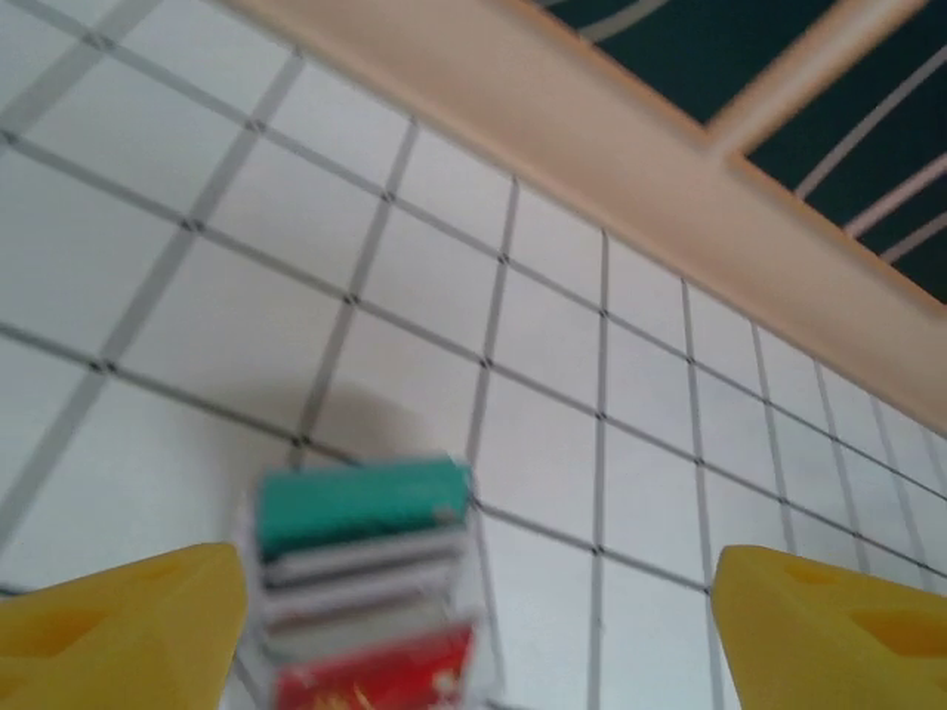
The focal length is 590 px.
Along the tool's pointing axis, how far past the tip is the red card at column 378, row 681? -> approx. 3.2 inches
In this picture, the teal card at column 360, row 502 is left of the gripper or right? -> left
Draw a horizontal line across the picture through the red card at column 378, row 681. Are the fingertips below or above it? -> above
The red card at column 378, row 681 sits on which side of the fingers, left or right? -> left
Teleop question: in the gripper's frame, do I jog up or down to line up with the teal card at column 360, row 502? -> down
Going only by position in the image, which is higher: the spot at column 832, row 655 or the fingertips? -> the fingertips
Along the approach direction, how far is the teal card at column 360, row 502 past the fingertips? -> approx. 4.7 inches
